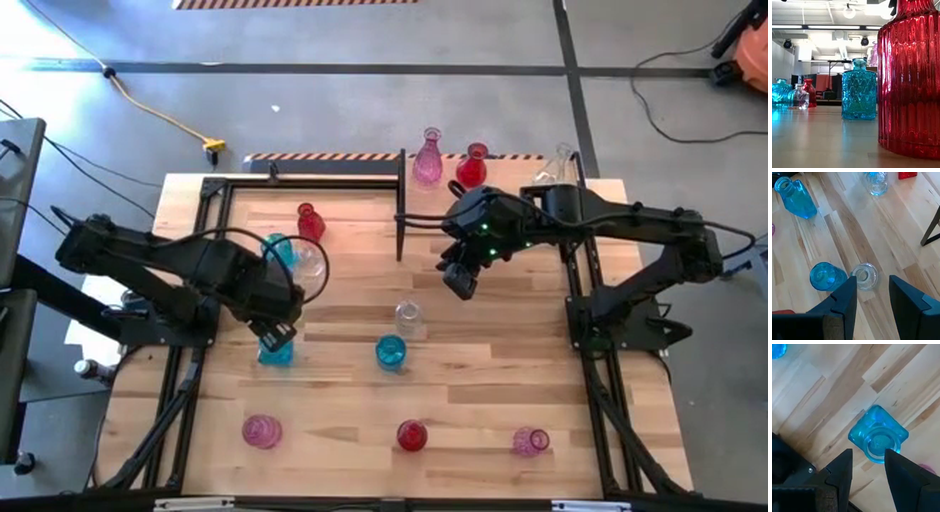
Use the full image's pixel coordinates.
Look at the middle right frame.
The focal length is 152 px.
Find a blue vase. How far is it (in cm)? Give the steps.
Position in the image: (825, 275)
Endpoints: (821, 290), (833, 265)
Span in pixels = √((833 - 821)² + (290 - 265)²) = 28 px
Actual span ≈ 6.0 cm
Distance = focal length × actual span / span in pixels = 152 × 6.0 / 28 = 32.6 cm
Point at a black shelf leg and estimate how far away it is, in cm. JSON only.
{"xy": [930, 227], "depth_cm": 27.6}
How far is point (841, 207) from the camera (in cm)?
46.3
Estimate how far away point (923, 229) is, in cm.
38.7
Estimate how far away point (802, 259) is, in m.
0.45
